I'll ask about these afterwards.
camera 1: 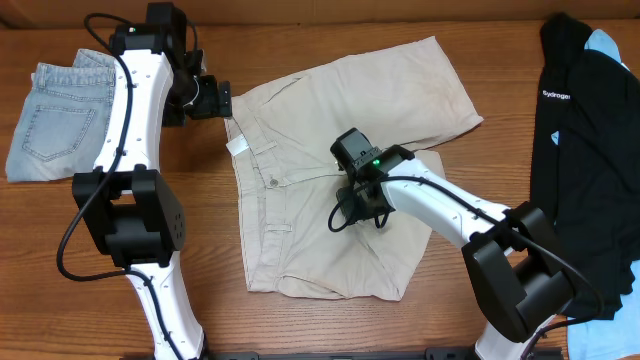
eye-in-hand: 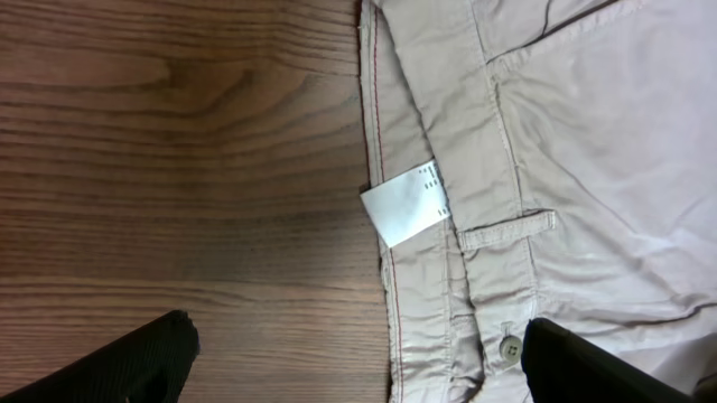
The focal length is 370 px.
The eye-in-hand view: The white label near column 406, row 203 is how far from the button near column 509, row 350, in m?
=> Approximately 0.140 m.
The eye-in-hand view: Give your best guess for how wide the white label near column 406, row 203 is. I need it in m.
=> I'd estimate 0.045 m.
